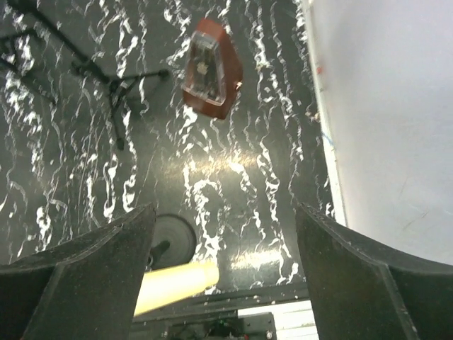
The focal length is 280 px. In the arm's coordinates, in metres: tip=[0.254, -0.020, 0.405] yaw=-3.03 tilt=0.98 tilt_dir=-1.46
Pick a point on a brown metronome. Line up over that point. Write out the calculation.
Brown metronome: at (213, 81)
Spot straight below the gripper: (224, 206)
Error right in the picture ≈ -0.019 m
Error up in the picture ≈ 0.198 m
Picture right, in the arm's axes = (cos(yaw), sin(yaw)) = (cos(-3.03), sin(-3.03)) = (-0.994, -0.111)
Picture up, in the arm's axes = (-sin(yaw), cos(yaw)) = (0.111, -0.994)
Move = error right * picture right + error up * picture up = -0.019 * (-0.994, -0.111) + 0.198 * (0.111, -0.994) = (0.041, -0.195) m
Target = tip + move = (0.254, -0.020) + (0.041, -0.195) = (0.295, -0.215) m
Length of the move = sqrt(0.041^2 + (-0.195)^2) = 0.199 m
Lined up to begin with (within 0.02 m)? 0.199 >= 0.02, so no
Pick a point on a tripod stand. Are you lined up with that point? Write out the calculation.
Tripod stand: at (118, 85)
Spot straight below the gripper: (224, 206)
Error right in the picture ≈ -0.187 m
Error up in the picture ≈ 0.210 m
Picture right, in the arm's axes = (cos(yaw), sin(yaw)) = (cos(-3.03), sin(-3.03)) = (-0.994, -0.111)
Picture up, in the arm's axes = (-sin(yaw), cos(yaw)) = (0.111, -0.994)
Move = error right * picture right + error up * picture up = -0.187 * (-0.994, -0.111) + 0.210 * (0.111, -0.994) = (0.209, -0.188) m
Target = tip + move = (0.254, -0.020) + (0.209, -0.188) = (0.463, -0.208) m
Length of the move = sqrt(0.209^2 + (-0.188)^2) = 0.281 m
Lined up (within 0.02 m)? 0.281 >= 0.02, so no
